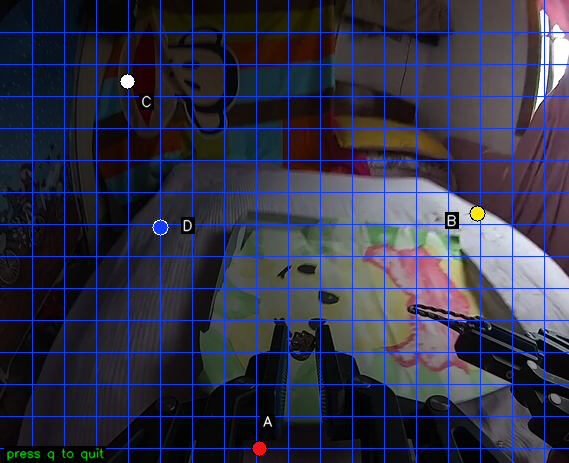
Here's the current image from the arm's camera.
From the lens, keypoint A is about 4.8 inches away.
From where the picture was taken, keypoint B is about 19.7 inches away.
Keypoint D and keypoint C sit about 43.0 inches from each other.
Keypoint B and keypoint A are 25.3 inches apart.
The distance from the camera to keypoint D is 15.0 inches.
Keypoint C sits 37.0 inches from the camera.
